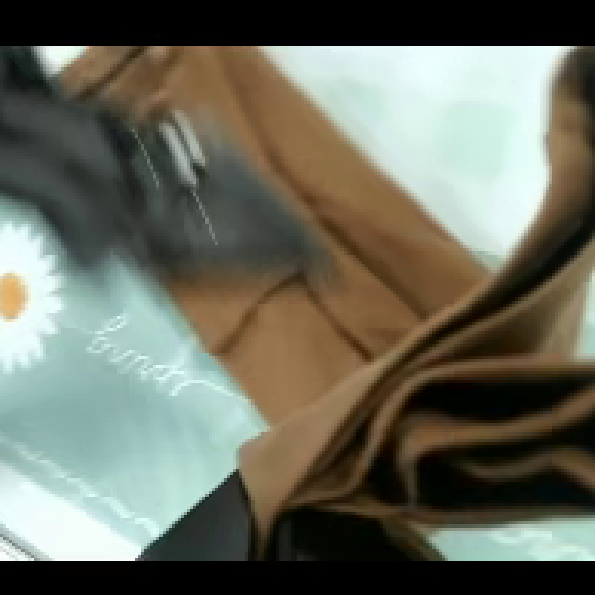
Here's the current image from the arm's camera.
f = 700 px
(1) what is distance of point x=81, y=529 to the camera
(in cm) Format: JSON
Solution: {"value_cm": 53.2}
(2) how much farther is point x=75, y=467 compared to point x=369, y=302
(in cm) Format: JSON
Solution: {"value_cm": 11.1}
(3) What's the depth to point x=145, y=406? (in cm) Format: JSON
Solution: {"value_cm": 50.9}
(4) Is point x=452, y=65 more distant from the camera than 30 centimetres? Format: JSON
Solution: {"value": true}
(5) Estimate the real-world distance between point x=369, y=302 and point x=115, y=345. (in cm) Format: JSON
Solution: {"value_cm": 20.7}
